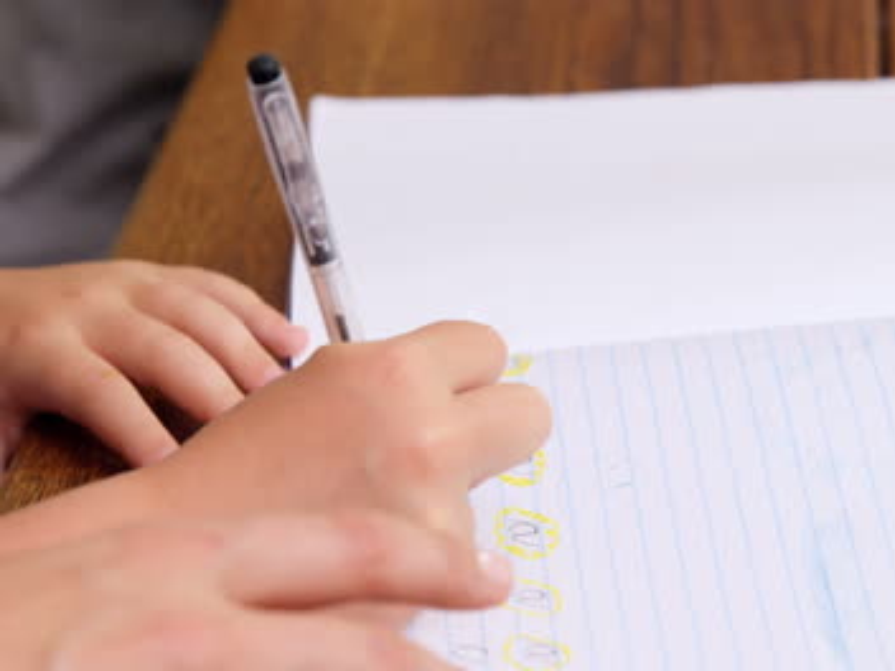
**I need to know if the pen is closer than 40 cm to the camera. Answer yes or no.**
No.

**What distance separates the surface at <293, 176> from the camera? No need to be exact. Reply in plain English.**
From the viewpoint of this photo, the surface at <293, 176> is 55 cm away.

**Find the depth of the surface at <568, 240>. No need to be exact. Reply in plain English.**
In camera coordinates, the surface at <568, 240> has a depth of 69 cm.

**How much distance separates the camera from the surface at <464, 458>? No need to be exact. Reply in plain English.**
The z-distance from the camera to the surface at <464, 458> is 55 cm.

**Could you estimate how far the surface at <97, 458> is from the camera? No need to be exact. Reply in plain English.**
The surface at <97, 458> lies at roughly 61 cm from the camera.

